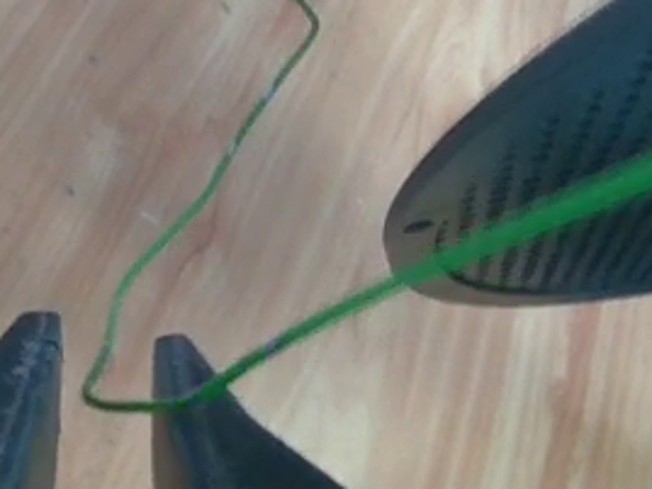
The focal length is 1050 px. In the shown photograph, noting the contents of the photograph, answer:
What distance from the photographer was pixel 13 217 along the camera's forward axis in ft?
0.944

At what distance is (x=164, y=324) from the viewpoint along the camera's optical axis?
12.52 inches

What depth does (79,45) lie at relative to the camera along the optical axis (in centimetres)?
32.1

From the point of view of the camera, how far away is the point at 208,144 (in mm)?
350

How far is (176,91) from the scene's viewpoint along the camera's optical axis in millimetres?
345

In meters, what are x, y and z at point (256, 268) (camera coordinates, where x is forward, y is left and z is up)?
(0.351, 0.024, -0.008)

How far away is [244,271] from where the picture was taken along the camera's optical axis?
0.347 m

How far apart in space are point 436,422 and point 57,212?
168 millimetres

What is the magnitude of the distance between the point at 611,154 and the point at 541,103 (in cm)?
2.0

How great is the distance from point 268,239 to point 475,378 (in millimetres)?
108

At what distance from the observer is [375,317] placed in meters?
0.388

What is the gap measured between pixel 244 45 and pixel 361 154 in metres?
0.064

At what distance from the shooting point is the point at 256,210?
0.358 m

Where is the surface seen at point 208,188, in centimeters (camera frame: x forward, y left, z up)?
(34.5, 3.9, 1.8)

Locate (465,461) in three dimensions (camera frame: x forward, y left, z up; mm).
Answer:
(403, -48, -79)

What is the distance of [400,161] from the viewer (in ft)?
1.380
